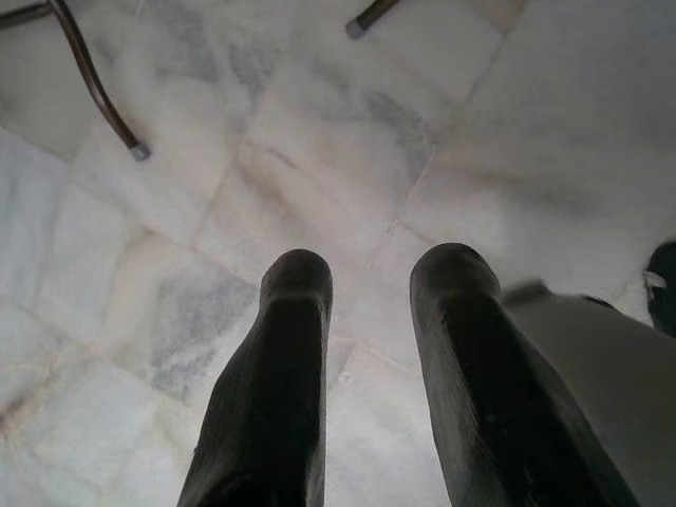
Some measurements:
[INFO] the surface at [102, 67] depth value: 62.2 cm
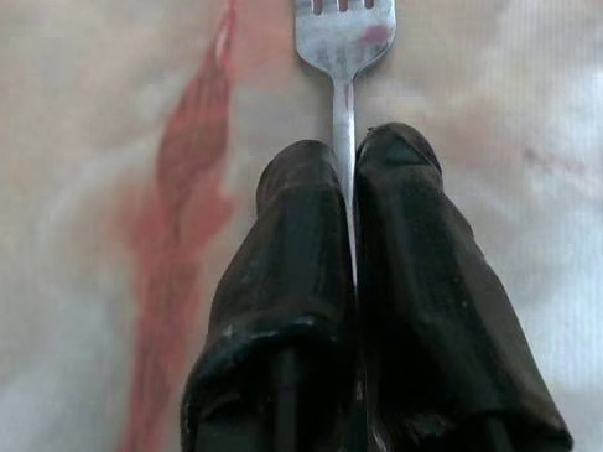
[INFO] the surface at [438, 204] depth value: 7.2 cm
